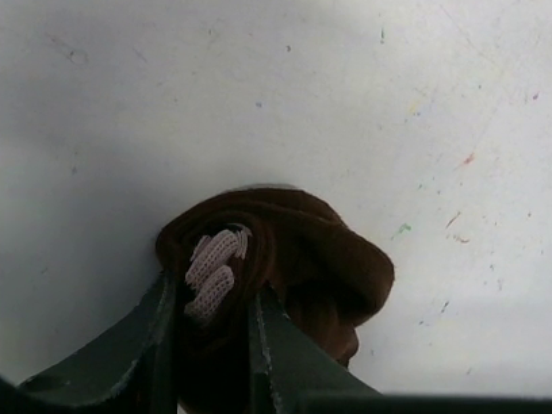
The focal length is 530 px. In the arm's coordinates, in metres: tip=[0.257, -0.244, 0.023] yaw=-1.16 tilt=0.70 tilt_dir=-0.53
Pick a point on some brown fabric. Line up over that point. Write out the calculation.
Brown fabric: at (330, 278)
Going straight down, the gripper lands at: (191, 261)
Gap right in the picture ~ 0.039 m
Gap up in the picture ~ -0.008 m
Picture right, in the arm's axes = (cos(yaw), sin(yaw)) = (cos(-1.16), sin(-1.16)) = (0.399, -0.917)
Picture up, in the arm's axes = (-sin(yaw), cos(yaw)) = (0.917, 0.399)
Move = gap right * picture right + gap up * picture up = 0.039 * (0.399, -0.917) + (-0.008) * (0.917, 0.399) = (0.008, -0.039) m
Target = tip + move = (0.257, -0.244) + (0.008, -0.039) = (0.265, -0.283) m
Length of the move = sqrt(0.008**2 + (-0.039)**2) = 0.040 m
Already lined up (within 0.02 m)? 0.040 >= 0.02, so no
